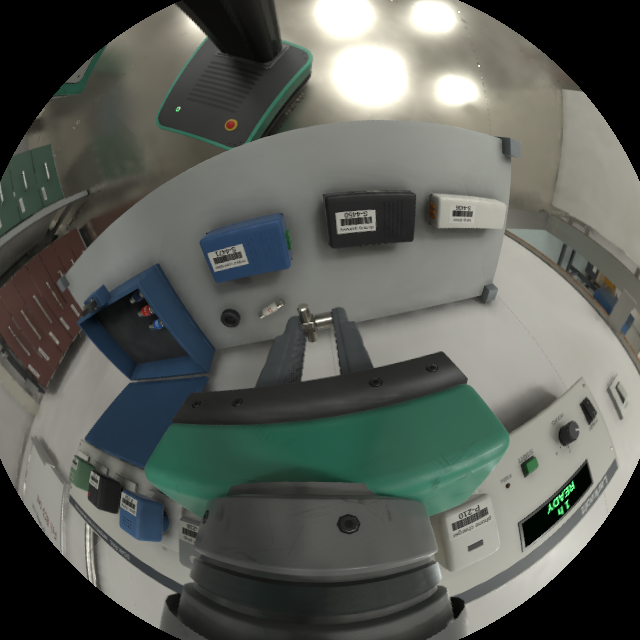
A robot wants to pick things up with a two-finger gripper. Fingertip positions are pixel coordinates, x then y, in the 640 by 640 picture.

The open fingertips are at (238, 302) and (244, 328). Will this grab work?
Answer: No

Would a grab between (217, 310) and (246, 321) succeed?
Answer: Yes

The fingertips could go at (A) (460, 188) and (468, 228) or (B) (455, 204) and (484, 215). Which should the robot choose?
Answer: A

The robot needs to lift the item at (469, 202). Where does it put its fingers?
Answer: [[462, 229], [465, 188]]

